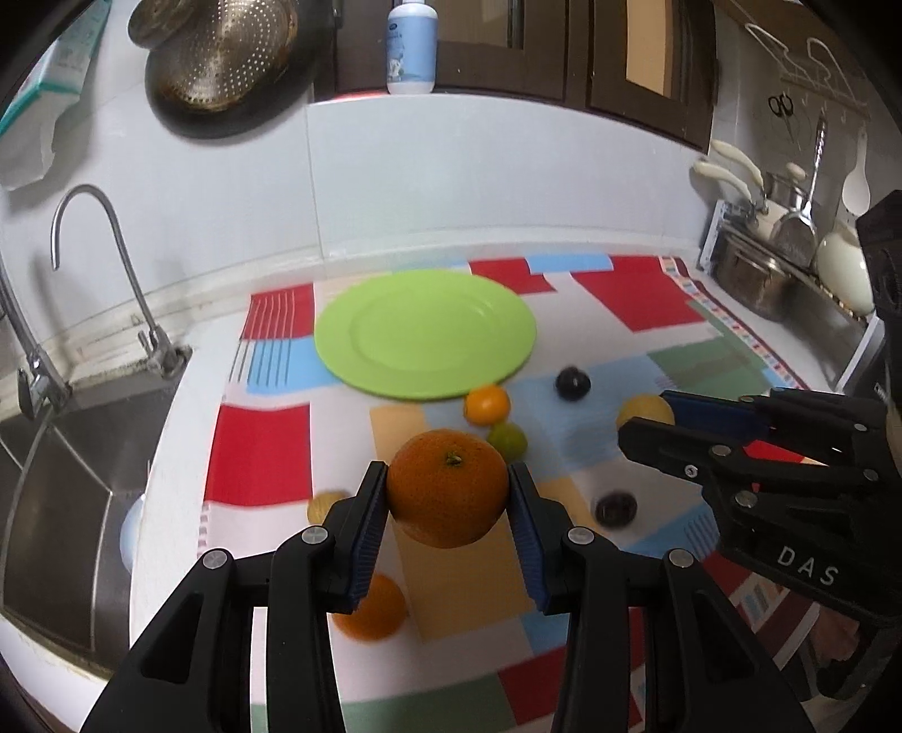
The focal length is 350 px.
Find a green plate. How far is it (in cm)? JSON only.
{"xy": [418, 334], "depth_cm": 33.9}
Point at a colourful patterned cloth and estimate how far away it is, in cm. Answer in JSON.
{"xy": [477, 660], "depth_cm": 13.9}
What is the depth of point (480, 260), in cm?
44.5
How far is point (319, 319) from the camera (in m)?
0.33
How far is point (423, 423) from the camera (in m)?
0.26
